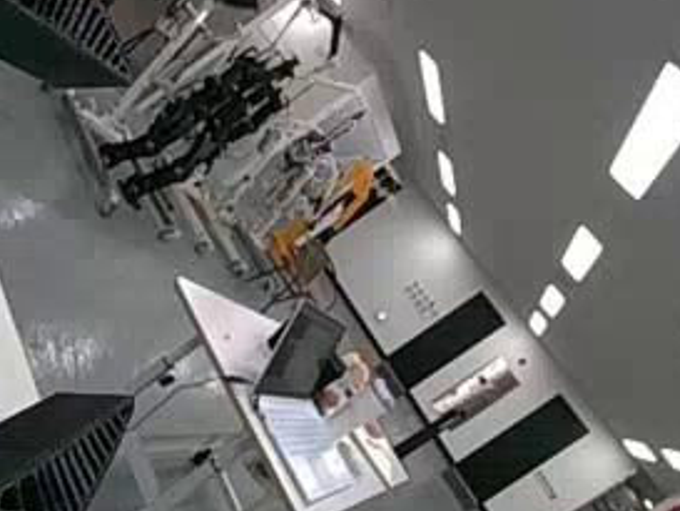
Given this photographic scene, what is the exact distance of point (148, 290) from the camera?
9.811 ft

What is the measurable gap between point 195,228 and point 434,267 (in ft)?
15.290

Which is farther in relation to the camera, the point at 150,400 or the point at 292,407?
the point at 150,400

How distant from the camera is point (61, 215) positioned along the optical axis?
8.620ft

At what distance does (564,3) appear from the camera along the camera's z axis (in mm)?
2965

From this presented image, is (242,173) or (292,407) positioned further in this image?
(242,173)

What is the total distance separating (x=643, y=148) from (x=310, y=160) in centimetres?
251.9

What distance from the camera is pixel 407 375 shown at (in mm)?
8154

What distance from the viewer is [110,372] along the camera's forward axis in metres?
2.181

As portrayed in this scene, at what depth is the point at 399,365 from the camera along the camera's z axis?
8157 millimetres

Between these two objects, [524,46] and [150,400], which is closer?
[150,400]

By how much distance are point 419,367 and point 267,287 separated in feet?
12.168

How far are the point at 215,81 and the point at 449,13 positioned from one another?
88.10 inches

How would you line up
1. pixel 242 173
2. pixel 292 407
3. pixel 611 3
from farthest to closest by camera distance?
pixel 242 173 → pixel 611 3 → pixel 292 407

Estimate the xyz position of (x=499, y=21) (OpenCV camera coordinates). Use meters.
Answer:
(1.115, -1.644, 3.736)

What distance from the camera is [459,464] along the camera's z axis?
812.8 centimetres

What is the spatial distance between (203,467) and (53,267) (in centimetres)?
150.4

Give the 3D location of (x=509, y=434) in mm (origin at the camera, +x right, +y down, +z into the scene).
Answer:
(2516, 2669, 8160)

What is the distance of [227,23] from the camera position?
14.099 ft

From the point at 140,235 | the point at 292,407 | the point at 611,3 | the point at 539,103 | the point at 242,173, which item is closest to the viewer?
the point at 292,407

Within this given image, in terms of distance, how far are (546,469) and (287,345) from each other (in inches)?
324.09

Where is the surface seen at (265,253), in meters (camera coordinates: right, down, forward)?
(-0.839, -0.031, 6.053)

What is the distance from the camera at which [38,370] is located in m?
1.811
